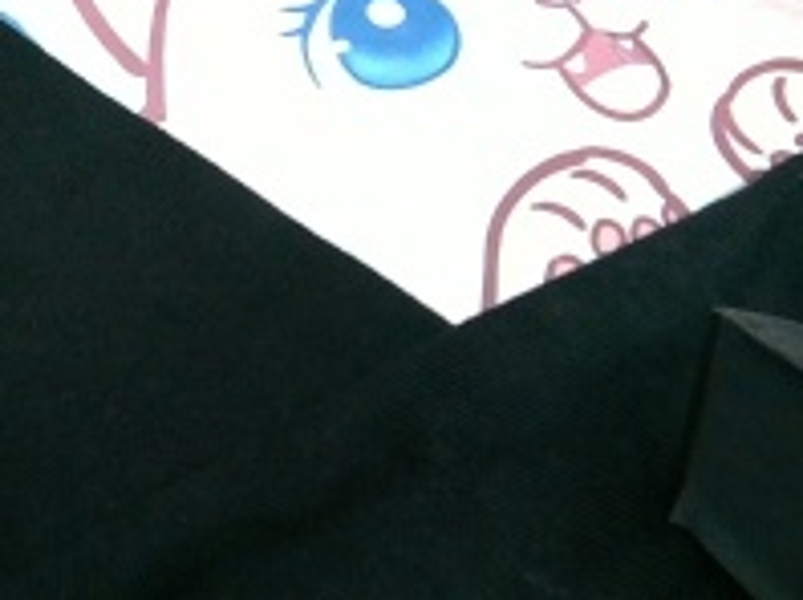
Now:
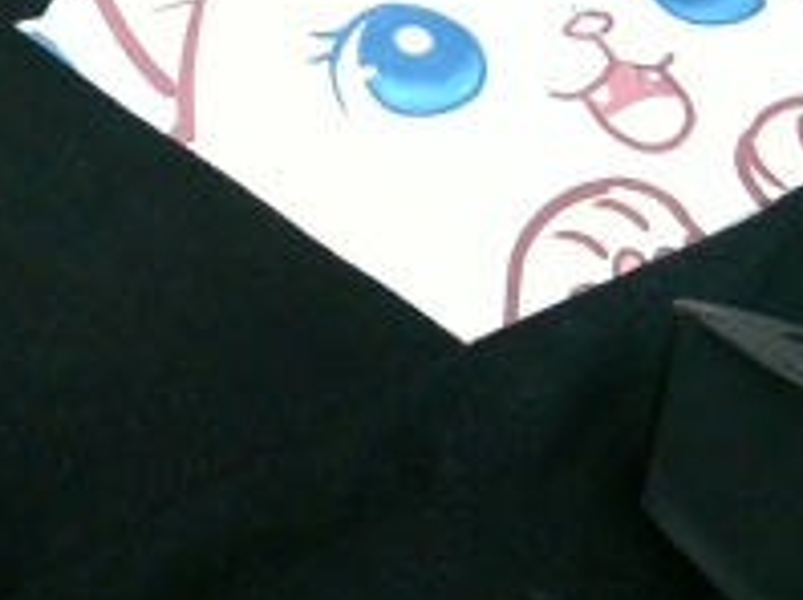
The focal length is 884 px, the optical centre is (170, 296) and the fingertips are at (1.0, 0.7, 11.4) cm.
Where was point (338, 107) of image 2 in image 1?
[310, 82]
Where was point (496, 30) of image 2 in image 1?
[468, 1]
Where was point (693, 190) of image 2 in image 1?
[669, 158]
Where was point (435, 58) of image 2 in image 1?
[408, 30]
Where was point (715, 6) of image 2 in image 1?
out of view
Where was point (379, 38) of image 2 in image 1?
[350, 11]
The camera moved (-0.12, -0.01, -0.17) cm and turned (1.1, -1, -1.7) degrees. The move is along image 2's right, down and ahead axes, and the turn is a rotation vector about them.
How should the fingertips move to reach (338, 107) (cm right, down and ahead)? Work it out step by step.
Match in image 1: (310, 82)
Lens distortion: small
Corrected for the turn = (310, 82) rotated by (-1.1, 1, 1.7) degrees = (331, 104)
Shift in x = 331 - 338 = -7 px, too small to triangulate
Depth ≈ 12.3 cm
Right of the camera = (x - centre x) × depth / focal length = (338 - 170) × 12.3 / 884 = 2.3 cm
Down from the camera = (y - centre y) × depth / focal length = (107 - 296) × 12.3 / 884 = -2.6 cm
Offset = (right, down, depth) - fingertips = (2.3, -2.6, 12.3) - (1.0, 0.7, 11.4) = (1.3, -3.3, 0.9) cm
Would closing now pinch that exact spot? no
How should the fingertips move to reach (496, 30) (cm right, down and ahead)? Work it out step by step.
Match in image 1: (468, 1)
Lens distortion: small
Corrected for the turn = (468, 1) rotated by (-1.1, 1, 1.7) degrees = (492, 27)
Shift in x = 492 - 496 = -4 px, too small to triangulate
Depth ≈ 12.9 cm
Right of the camera = (x - centre x) × depth / focal length = (496 - 170) × 12.9 / 884 = 4.8 cm
Down from the camera = (y - centre y) × depth / focal length = (30 - 296) × 12.9 / 884 = -3.9 cm
Offset = (right, down, depth) - fingertips = (4.8, -3.9, 12.9) - (1.0, 0.7, 11.4) = (3.8, -4.6, 1.5) cm
Would closing now pinch that exact spot? no
